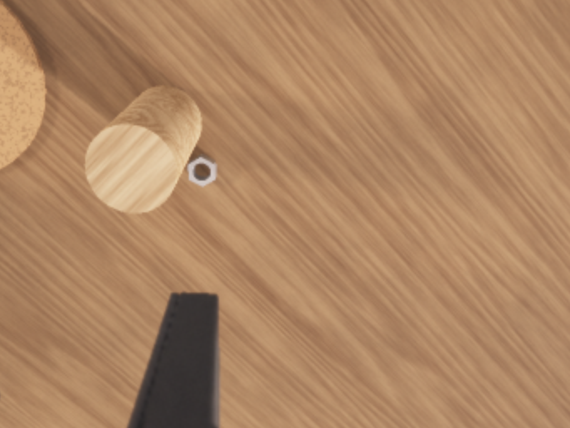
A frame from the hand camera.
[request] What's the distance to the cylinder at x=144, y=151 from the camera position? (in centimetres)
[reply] The camera is 25.3 cm from the cylinder at x=144, y=151.
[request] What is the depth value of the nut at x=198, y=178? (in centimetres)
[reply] Close to 33.5 cm.
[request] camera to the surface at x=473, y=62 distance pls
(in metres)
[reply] 0.319 m.
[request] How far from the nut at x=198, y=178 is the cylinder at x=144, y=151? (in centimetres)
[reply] They're about 8.3 cm apart.
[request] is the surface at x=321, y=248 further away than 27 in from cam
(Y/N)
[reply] N.
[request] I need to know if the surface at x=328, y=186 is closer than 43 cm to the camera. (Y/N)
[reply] Y.
